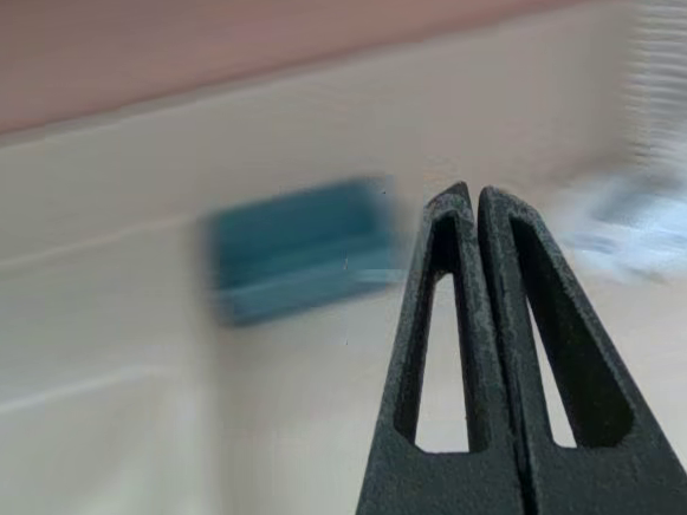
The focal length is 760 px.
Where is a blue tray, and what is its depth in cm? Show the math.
Position in the image: (299, 247)
Edge pixels: (288, 194), (316, 307)
Span in pixels = sqrt((316 - 288)^2 + (307 - 194)^2) = 116 px
Actual span ≈ 7.6 cm
Depth = focal length * actual span / span in pixels = 760 * 7.6 / 116 = 49.8 cm
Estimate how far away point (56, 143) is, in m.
0.43
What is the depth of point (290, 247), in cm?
51.2
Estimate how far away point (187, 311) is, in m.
0.44
